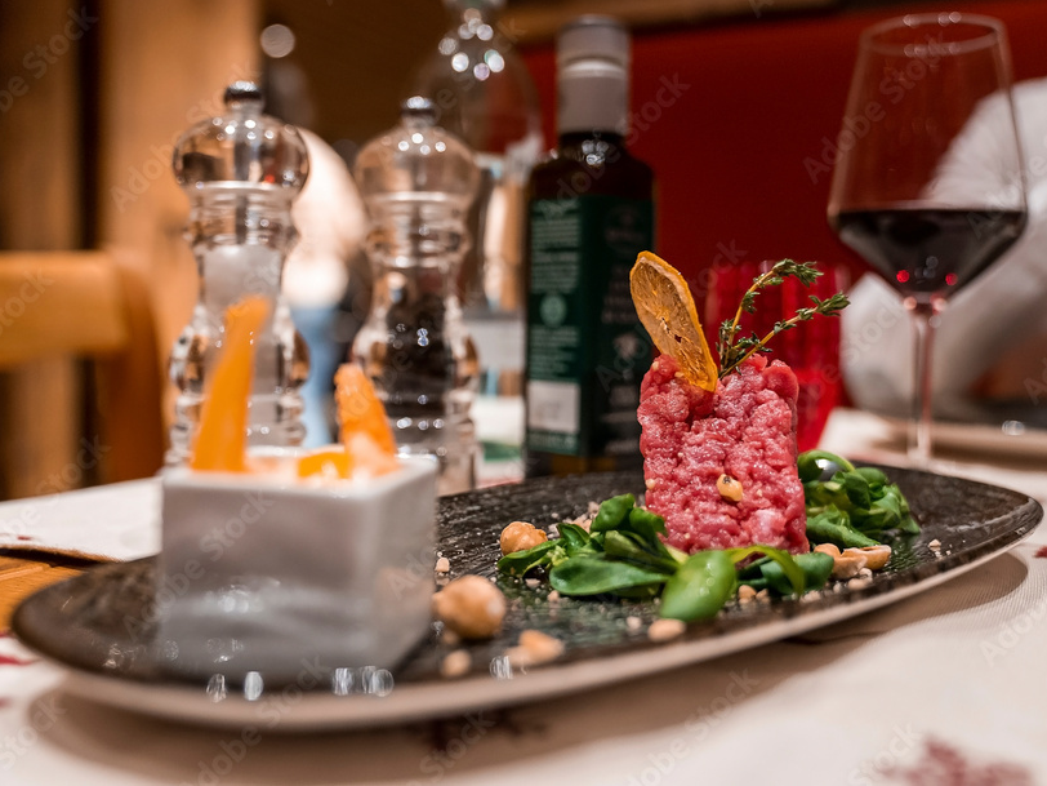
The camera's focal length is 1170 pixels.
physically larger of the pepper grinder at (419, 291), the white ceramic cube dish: pepper grinder
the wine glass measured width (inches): 3.3
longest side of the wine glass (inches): 7.9
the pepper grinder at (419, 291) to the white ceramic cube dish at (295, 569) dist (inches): 11.3
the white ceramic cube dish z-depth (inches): 11.3
